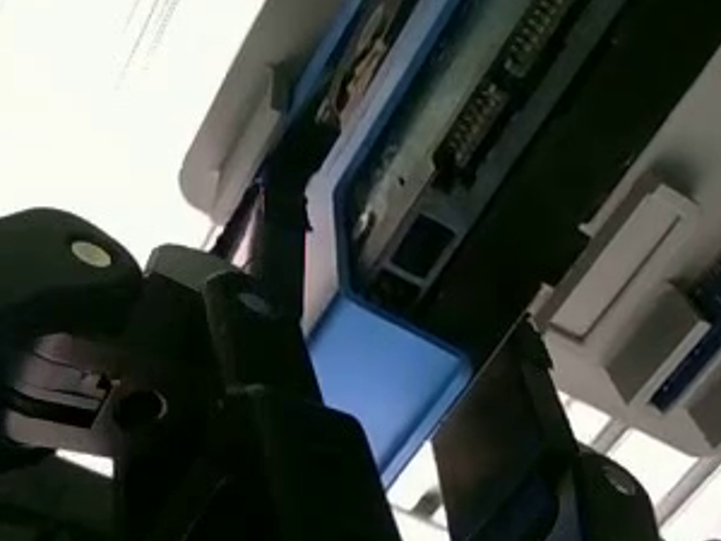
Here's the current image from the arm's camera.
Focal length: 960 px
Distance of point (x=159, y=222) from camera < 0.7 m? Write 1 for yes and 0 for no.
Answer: 1
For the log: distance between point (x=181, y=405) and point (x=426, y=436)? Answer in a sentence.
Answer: The direct distance between point (x=181, y=405) and point (x=426, y=436) works out to 0.040 m.
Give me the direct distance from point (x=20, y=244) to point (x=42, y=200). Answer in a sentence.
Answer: distance from point (x=20, y=244) to point (x=42, y=200) is roughly 0.195 m
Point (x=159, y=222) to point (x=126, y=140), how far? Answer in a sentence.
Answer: The vector from point (x=159, y=222) to point (x=126, y=140) has a length of 0.027 m.
